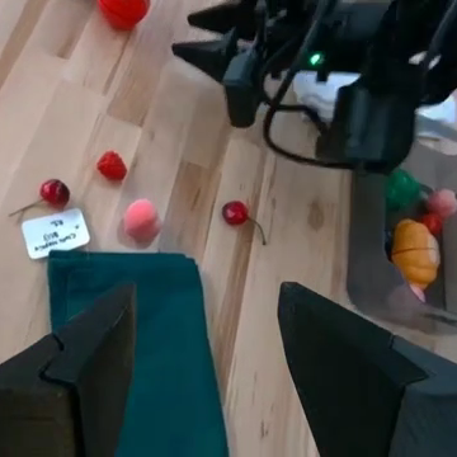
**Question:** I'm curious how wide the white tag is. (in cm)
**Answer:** 3.1 centimetres

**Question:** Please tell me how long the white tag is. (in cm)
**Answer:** close to 4.9 centimetres

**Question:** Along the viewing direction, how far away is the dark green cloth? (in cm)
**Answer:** Roughly 31.1 centimetres from the viewpoint.

